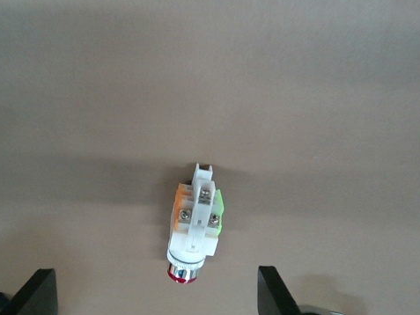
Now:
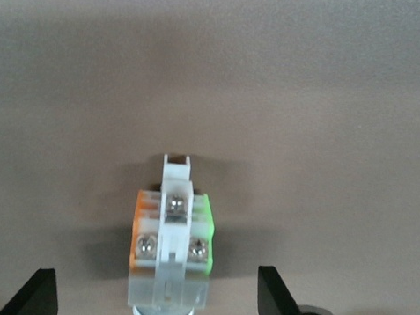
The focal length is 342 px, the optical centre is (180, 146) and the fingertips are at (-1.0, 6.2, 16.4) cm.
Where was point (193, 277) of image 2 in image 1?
[209, 236]
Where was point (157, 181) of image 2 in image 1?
[189, 178]
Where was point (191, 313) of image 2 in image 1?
[204, 259]
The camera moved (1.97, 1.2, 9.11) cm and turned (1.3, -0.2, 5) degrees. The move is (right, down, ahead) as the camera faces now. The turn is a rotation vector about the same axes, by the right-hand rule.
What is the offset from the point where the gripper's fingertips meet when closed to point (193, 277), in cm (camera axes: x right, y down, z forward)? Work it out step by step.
In image 1: (209, 236)
Lens distortion: small
With the camera's turn undone = (209, 236) rotated by (-1.3, 0.2, -5) degrees = (219, 241)
Shift in y = 241 - 277 = -36 px
Pixels from centre = 241 - 146 = 95 px
Depth = (focal length * move down - pixels from centre * move ahead) / shift = (342 * 1.2 - 95 * 9.11) / (-36) = (410.4 - 865.45) / (-36) = -455.05 / (-36) = 12.6 cm
Right of the camera = (x - centre x) * depth / focal length = (193 - 180) * 12.6 / 342 = 0.5 cm
Down from the camera = (y - centre y) * depth / focal length = (277 - 146) * 12.6 / 342 = 4.8 cm
Offset = (right, down, depth) - fingertips = (0.5, 4.8, 12.6) - (-1.0, 6.2, 16.4) = (1.5, -1.4, -3.8) cm
Between the fingers? maybe
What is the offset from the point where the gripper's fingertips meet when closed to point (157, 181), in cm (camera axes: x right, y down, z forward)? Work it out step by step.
In image 1: (189, 178)
Lens distortion: small
With the camera's turn undone = (189, 178) rotated by (-1.3, 0.2, -5) degrees = (193, 185)
Shift in x = 193 - 157 = 36 px
Pixels from centre = 193 - 180 = 13 px
Depth = (focal length * move right - pixels from centre * move ahead) / shift = (342 * 1.97 - 13 * 9.11) / 36 = (673.74 - 118.43) / 36 = 555.31 / 36 = 15.4 cm
Right of the camera = (x - centre x) * depth / focal length = (157 - 180) * 15.4 / 342 = -1.0 cm
Down from the camera = (y - centre y) * depth / focal length = (181 - 146) * 15.4 / 342 = 1.6 cm
Offset = (right, down, depth) - fingertips = (-1.0, 1.6, 15.4) - (-1.0, 6.2, 16.4) = (0.0, -4.6, -1.0) cm
Between the fingers? no
